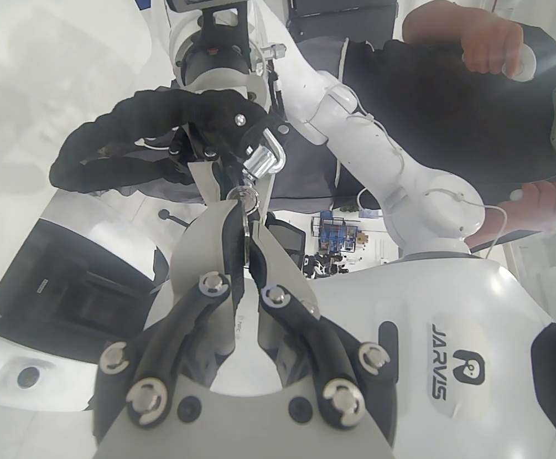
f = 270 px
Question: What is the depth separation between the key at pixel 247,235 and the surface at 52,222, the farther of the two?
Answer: 0.502 metres

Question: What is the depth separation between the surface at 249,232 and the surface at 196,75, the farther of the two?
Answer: 0.079 metres

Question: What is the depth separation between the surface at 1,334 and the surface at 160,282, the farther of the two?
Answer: 0.509 metres

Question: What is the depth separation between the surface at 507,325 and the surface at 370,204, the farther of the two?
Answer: 0.330 metres

